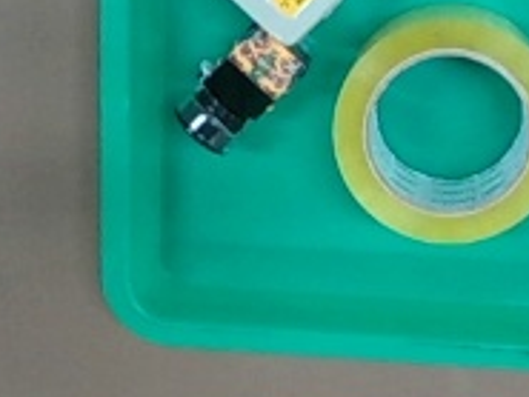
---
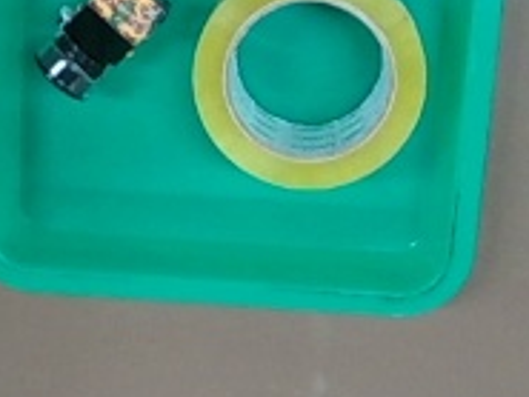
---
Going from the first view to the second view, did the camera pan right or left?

right

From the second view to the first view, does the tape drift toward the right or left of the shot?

right

